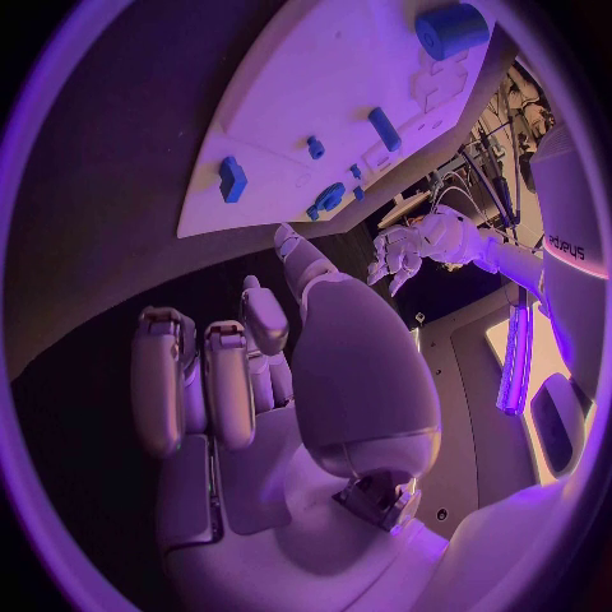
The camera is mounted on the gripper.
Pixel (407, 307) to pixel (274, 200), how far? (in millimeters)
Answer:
roughly 3252 millimeters
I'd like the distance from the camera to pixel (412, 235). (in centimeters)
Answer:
Approximately 34.5 centimeters.
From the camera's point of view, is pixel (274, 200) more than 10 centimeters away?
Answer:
yep
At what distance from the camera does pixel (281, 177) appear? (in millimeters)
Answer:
It's about 175 millimeters away.
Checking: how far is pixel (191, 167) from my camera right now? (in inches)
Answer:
It's 3.9 inches away.
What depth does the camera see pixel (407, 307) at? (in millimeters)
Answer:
Depth: 2795 millimeters.
